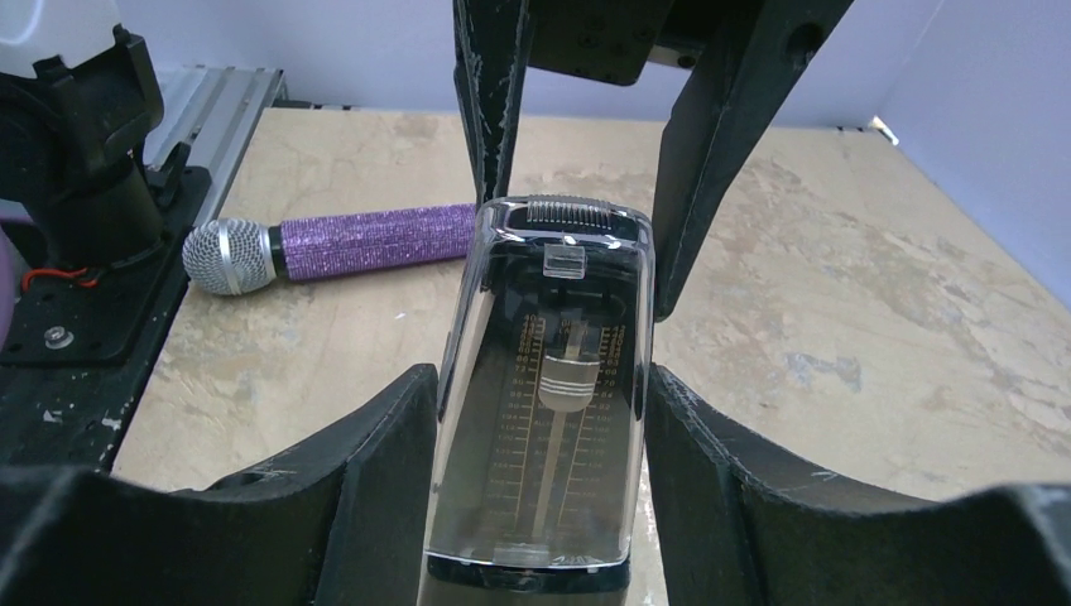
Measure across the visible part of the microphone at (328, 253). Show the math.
Physical size ≈ 4.1 cm
Endpoints: (327, 216), (330, 276)
Apparent size = √((330 - 327)² + (276 - 216)²) = 60 px
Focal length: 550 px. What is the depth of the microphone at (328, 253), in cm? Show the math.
Depth = focal length · physical size / apparent size = 550 · 4.1 / 60 = 37.6 cm
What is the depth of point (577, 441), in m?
0.134
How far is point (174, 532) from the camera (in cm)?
4.4
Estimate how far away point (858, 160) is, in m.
0.612
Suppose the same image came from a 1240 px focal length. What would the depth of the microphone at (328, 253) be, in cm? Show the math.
Depth = focal length · physical size / apparent size = 1240 · 4.1 / 60 = 84.7 cm
